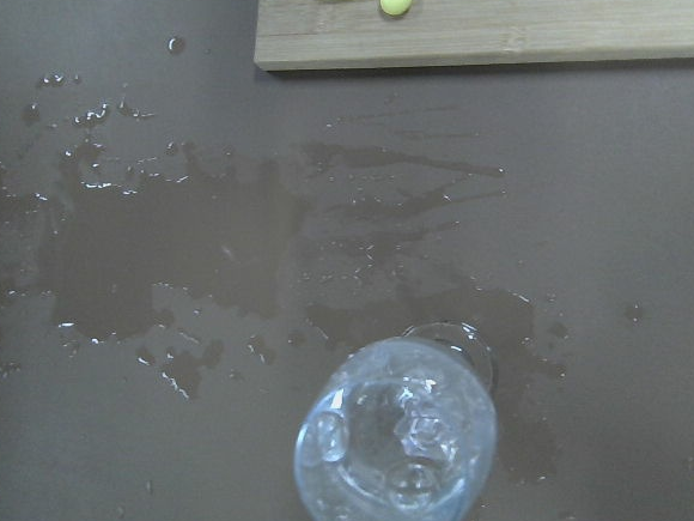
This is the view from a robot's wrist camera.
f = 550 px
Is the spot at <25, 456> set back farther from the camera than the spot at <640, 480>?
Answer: Yes.
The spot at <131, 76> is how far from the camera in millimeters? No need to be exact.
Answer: 458 millimeters.
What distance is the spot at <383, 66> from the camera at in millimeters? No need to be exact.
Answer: 390 millimeters.
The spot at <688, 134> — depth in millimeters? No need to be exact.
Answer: 344 millimeters.
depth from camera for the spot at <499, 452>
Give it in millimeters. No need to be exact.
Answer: 368 millimeters.
